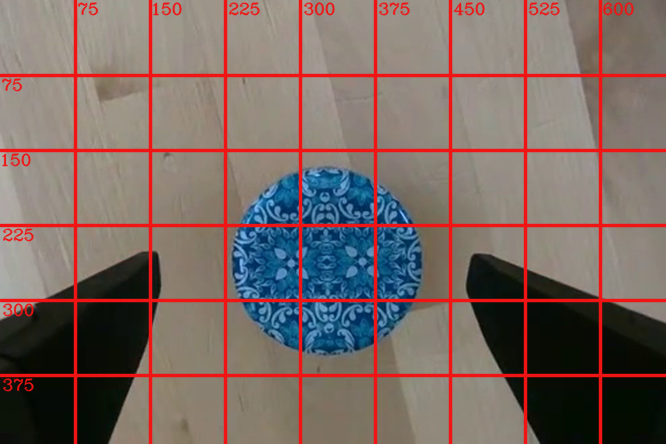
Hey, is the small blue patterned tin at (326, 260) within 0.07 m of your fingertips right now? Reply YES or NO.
YES.
